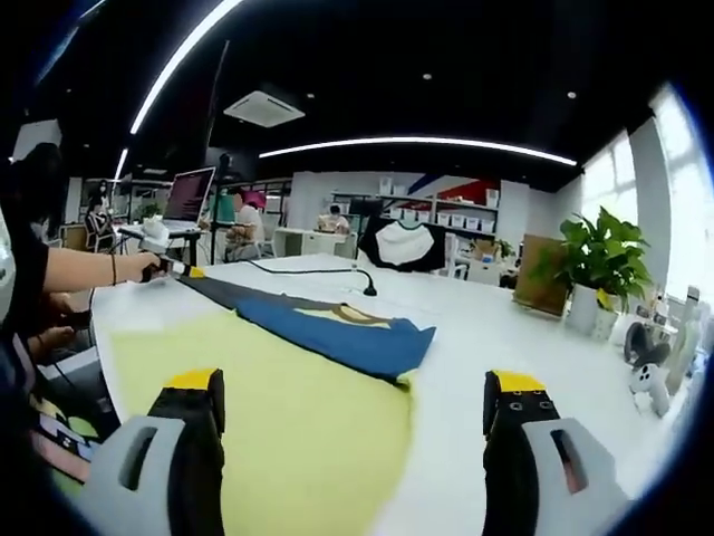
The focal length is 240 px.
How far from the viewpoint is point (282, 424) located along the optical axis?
168 mm

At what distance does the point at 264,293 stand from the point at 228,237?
2086 mm

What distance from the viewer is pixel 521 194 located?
4.037m

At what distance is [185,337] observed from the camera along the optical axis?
0.264 meters

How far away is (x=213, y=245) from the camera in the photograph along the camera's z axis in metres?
1.847

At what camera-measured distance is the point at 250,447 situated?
132 millimetres

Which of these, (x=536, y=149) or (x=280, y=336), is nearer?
(x=280, y=336)

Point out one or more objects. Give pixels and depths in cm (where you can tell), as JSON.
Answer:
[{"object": "dark sleeve", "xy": [234, 294], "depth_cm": 48.5}, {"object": "potted plant", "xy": [602, 268]}, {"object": "blue sleeve", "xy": [346, 335], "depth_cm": 35.7}]

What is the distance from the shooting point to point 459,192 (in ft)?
15.739

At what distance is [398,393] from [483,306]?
52.1cm

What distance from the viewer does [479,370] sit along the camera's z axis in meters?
0.286

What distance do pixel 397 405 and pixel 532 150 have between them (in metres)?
4.111

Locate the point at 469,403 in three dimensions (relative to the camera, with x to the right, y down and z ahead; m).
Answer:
(0.131, 0.156, 0.213)

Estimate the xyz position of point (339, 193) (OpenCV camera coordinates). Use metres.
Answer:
(-0.385, -1.953, 6.048)

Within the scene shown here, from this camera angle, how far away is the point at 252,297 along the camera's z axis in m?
0.482

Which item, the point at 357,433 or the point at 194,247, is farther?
the point at 194,247

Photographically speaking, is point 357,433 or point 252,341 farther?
point 252,341

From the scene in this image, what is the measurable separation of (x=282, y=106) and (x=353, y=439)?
11.557 ft
